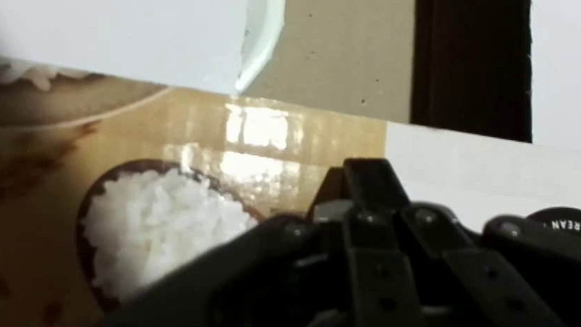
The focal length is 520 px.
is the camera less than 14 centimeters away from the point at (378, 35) no
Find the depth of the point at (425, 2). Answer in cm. Roughly 31.2 centimeters from the viewpoint.
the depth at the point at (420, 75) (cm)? The camera is 30.4 centimeters from the point at (420, 75).
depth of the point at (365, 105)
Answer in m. The depth is 0.291 meters.
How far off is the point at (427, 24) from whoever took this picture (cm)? 31.0 centimeters, roughly.
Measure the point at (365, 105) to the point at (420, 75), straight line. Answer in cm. That's roughly 4.1 centimeters.
